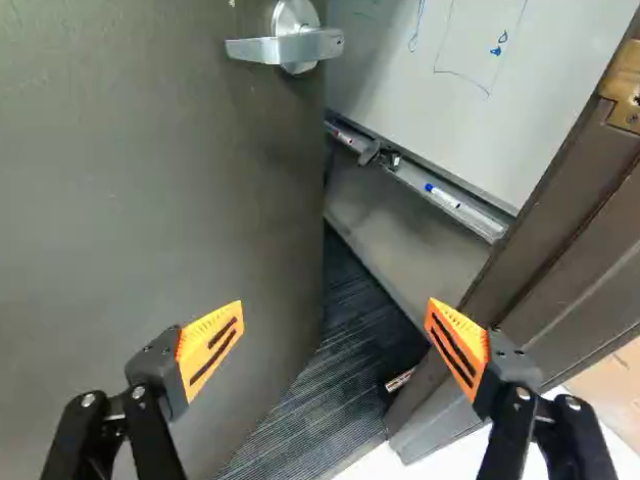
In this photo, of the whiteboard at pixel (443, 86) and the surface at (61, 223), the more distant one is the whiteboard at pixel (443, 86).
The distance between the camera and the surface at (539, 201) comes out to 23.1 centimeters.
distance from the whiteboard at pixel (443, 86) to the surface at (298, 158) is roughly 45.0 centimeters
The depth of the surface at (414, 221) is 97.7 centimeters.
